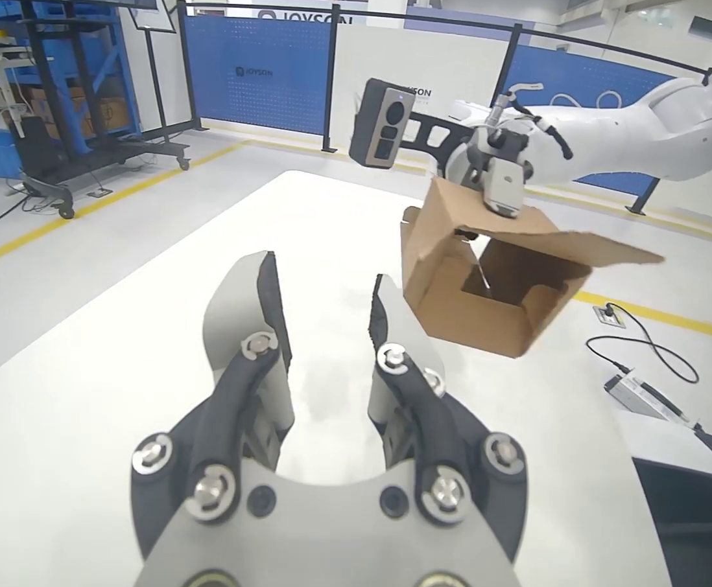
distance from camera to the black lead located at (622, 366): 1.2 metres.
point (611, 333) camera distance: 1.4 metres.
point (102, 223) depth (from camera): 1.5 metres.
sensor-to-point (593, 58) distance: 2.2 metres.
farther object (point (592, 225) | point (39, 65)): Point (592, 225).
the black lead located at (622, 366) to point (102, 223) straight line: 2.5 metres.
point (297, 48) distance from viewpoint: 2.6 metres.
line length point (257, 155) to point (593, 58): 2.8 metres.
